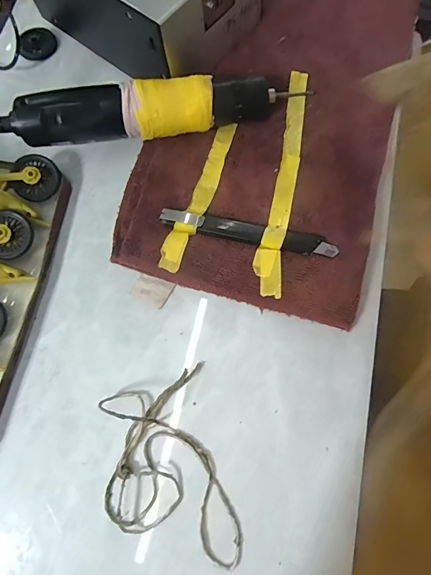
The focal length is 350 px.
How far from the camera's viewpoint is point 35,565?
0.779 feet

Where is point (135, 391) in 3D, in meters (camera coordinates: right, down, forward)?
(-0.059, 0.077, 0.262)

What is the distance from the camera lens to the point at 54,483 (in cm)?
25.3

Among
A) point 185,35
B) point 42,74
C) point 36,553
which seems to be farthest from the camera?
point 42,74

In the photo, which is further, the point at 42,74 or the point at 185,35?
the point at 42,74

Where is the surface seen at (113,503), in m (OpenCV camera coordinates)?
(-0.070, 0.148, 0.244)

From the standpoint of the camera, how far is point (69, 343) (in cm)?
27.4

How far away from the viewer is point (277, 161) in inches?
11.81

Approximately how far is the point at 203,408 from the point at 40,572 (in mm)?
150

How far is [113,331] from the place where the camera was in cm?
27.6

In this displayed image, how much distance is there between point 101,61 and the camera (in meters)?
0.340

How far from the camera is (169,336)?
10.81 inches

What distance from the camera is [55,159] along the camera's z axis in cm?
32.3

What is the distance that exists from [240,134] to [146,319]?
0.588 ft

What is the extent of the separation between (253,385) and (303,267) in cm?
9.7

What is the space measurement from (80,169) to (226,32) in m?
0.178

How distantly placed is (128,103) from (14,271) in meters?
0.157

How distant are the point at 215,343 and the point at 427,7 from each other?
127.3 centimetres

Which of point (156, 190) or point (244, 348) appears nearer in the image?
point (244, 348)

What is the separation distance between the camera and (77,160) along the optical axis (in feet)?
1.049

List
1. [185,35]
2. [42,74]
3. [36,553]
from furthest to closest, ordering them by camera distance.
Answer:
[42,74] → [185,35] → [36,553]

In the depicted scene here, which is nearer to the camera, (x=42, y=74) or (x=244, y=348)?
(x=244, y=348)

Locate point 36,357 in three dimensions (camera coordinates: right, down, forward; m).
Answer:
(-0.138, 0.054, 0.272)
